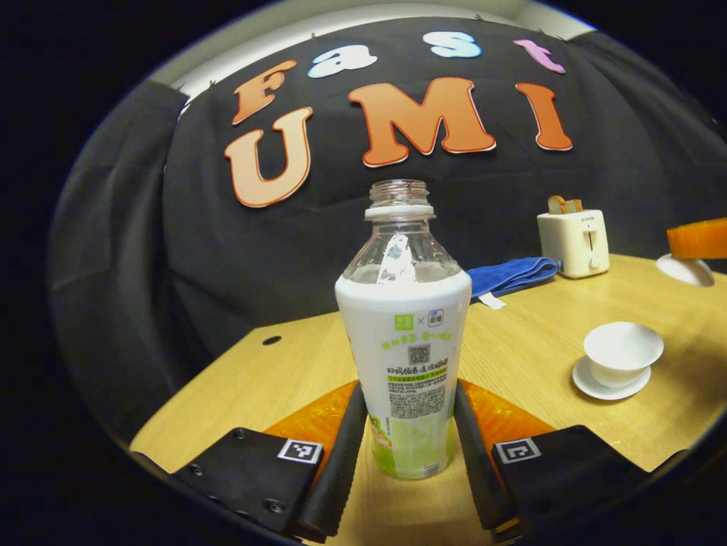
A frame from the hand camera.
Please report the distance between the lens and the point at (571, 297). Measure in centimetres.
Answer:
32.8 cm
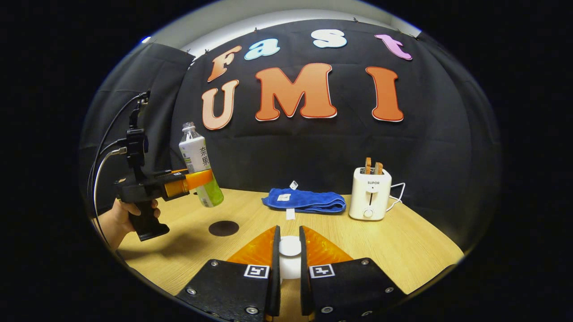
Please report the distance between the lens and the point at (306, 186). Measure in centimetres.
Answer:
61.5 cm
